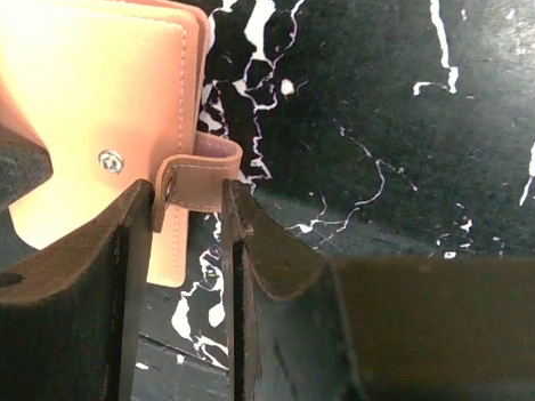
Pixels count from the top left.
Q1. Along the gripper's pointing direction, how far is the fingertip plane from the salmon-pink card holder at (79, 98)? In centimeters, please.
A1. 2.1 cm.

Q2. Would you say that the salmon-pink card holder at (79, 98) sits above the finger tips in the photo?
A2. Yes.

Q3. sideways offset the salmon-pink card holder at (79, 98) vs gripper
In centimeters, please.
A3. 3.1 cm left.

